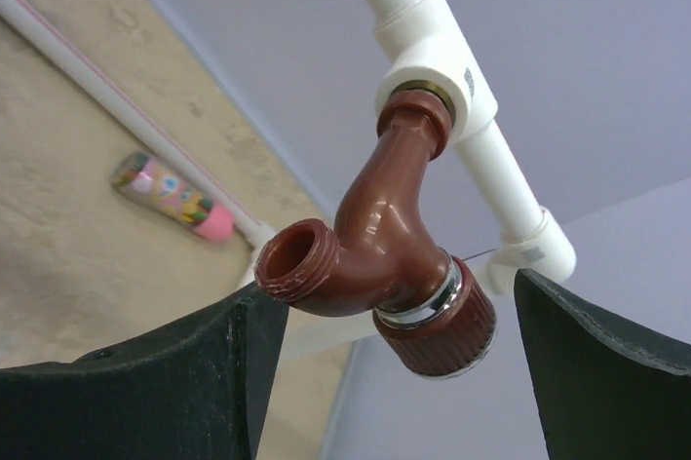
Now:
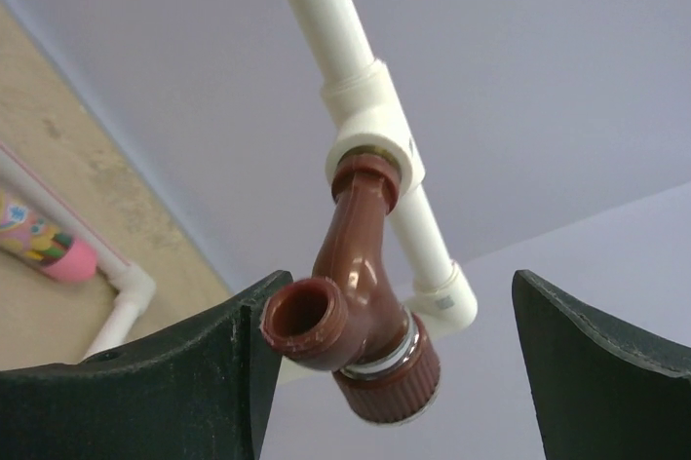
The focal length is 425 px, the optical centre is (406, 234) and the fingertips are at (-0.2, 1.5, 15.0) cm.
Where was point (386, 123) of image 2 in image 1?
[437, 55]
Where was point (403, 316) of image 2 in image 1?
[441, 261]
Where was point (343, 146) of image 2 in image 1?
[390, 83]
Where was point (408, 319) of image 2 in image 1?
[449, 264]
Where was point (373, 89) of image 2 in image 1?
[423, 17]
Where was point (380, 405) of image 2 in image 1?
[421, 357]
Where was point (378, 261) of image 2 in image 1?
[410, 204]
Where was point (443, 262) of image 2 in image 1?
[530, 211]
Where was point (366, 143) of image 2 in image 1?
[414, 78]
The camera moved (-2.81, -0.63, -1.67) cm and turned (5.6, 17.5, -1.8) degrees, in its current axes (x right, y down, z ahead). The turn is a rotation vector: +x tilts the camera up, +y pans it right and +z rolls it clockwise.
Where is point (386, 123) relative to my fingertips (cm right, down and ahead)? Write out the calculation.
Match in image 1: (437, 55)
Lens distortion: small
With the camera's turn undone = (437, 55) rotated by (-5.6, -17.5, 1.8) degrees = (311, 98)
Parallax in x = 311 - 386 = -75 px
Pixels from centre = 311 - 406 = -95 px
Depth = (focal length * move right - pixels from centre * move ahead) / parallax = (425 * (-2.81) - (-95) * (-1.67)) / (-75) = (-1194.25 - 158.65) / (-75) = -1352.9 / (-75) = 18.0 cm
Right of the camera = (x - centre x) * depth / focal length = (386 - 406) * 18.0 / 425 = -0.8 cm
Down from the camera = (y - centre y) * depth / focal length = (123 - 234) * 18.0 / 425 = -4.7 cm
From the fingertips = (right, down, depth) - fingertips = (-0.8, -4.7, 18.0) - (-0.2, 1.5, 15.0) = (-0.6, -6.2, 3.0) cm
Between the fingers? no
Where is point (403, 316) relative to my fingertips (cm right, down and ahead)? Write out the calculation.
Match in image 1: (441, 261)
Lens distortion: small
With the camera's turn undone = (441, 261) rotated by (-5.6, -17.5, 1.8) degrees = (307, 304)
Parallax in x = 307 - 403 = -96 px
Pixels from centre = 307 - 406 = -99 px
Depth = (focal length * move right - pixels from centre * move ahead) / parallax = (425 * (-2.81) - (-99) * (-1.67)) / (-96) = (-1194.25 - 165.33) / (-96) = -1359.58 / (-96) = 14.2 cm
Right of the camera = (x - centre x) * depth / focal length = (403 - 406) * 14.2 / 425 = -0.1 cm
Down from the camera = (y - centre y) * depth / focal length = (316 - 234) * 14.2 / 425 = 2.7 cm
From the fingertips = (right, down, depth) - fingertips = (-0.1, 2.7, 14.2) - (-0.2, 1.5, 15.0) = (0.1, 1.2, -0.8) cm
Between the fingers? yes
